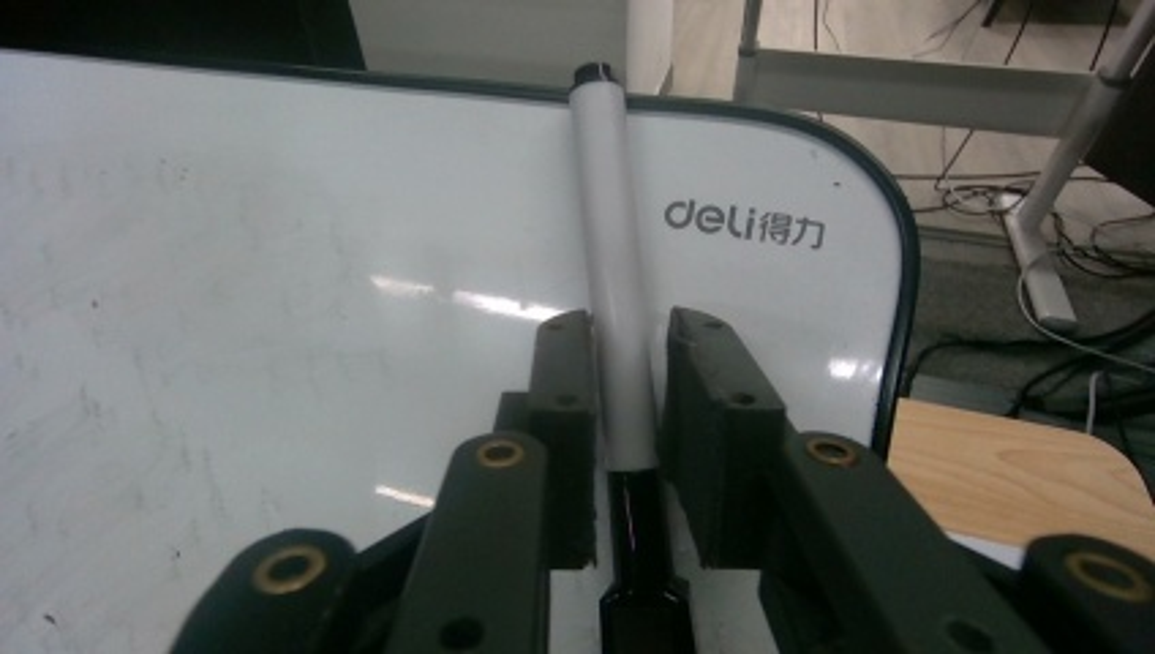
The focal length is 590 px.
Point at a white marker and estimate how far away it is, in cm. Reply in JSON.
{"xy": [595, 96], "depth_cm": 9.7}
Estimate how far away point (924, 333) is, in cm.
129.9
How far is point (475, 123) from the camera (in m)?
0.127
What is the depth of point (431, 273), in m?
0.125
